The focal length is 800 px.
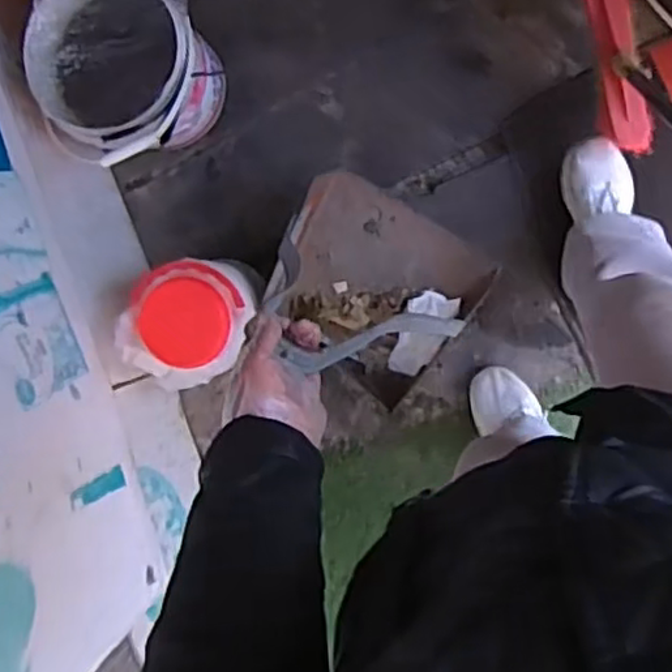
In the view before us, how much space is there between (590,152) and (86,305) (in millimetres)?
783

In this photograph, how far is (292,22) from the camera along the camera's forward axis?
52.63 inches

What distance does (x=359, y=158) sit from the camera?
132.8cm

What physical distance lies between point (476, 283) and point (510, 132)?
0.958ft

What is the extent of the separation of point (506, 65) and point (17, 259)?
0.813m

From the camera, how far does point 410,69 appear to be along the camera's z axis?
1311 millimetres

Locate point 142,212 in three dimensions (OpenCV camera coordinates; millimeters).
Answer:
(-333, -214, 1365)

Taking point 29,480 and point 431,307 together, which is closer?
point 29,480

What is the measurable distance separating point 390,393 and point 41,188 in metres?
0.592

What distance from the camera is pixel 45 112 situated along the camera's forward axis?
1.159 meters

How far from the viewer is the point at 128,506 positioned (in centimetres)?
111.2

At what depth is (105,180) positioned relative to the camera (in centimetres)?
134.4

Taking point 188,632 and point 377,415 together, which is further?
point 377,415

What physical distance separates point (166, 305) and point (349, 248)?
288 millimetres

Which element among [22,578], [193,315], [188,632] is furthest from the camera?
[193,315]

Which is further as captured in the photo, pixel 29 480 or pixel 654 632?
pixel 29 480

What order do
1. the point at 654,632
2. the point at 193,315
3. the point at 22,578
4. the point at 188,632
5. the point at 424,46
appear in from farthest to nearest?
1. the point at 424,46
2. the point at 193,315
3. the point at 22,578
4. the point at 188,632
5. the point at 654,632

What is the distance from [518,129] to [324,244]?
0.380 metres

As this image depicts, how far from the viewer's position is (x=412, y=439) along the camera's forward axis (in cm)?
136.2

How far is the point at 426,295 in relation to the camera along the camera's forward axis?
1.212 metres

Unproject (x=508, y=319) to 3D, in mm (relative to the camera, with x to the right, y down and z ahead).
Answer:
(281, -30, 1322)

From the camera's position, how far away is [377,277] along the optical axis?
4.015 feet

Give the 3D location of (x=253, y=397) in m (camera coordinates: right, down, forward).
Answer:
(-0.061, 0.044, 0.608)
